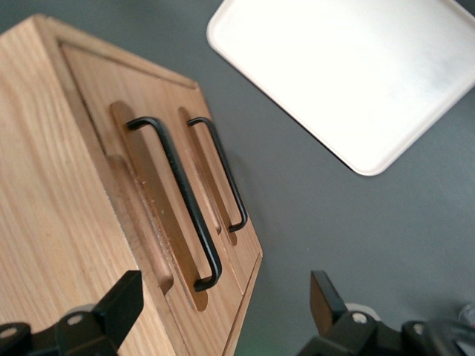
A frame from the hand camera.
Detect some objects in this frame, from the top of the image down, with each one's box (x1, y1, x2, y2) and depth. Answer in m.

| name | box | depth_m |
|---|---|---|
| white tray | [207, 0, 475, 175] | 0.457 |
| wooden cabinet | [0, 16, 262, 355] | 0.209 |

